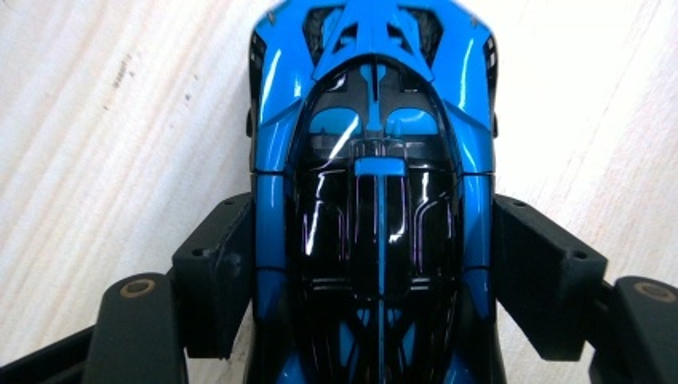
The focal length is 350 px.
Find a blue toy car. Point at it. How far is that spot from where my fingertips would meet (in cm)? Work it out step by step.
Where the fingertips would meet: pixel (368, 215), depth ≈ 11.4 cm
Blue toy car: pixel (373, 122), depth ≈ 8.2 cm
Ahead = object depth − fingertip depth = 8.2 − 11.4 = -3.2 cm
Right of the fingertips ≈ -0.2 cm
Down from the fingertips ≈ -2.4 cm
Distance = √(ahead² + right² + down²) = √((-3.2)² + (-0.2)² + (-2.4)²) = 4.0 cm
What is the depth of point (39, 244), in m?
0.127
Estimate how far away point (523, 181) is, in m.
0.115
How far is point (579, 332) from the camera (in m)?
0.067
